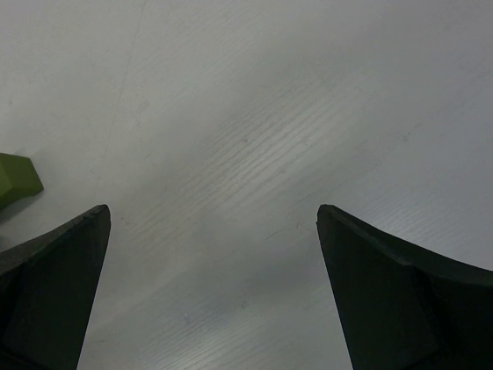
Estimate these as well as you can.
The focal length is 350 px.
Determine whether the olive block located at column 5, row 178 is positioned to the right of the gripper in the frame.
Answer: no
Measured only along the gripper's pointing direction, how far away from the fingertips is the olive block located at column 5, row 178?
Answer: around 0.058 metres
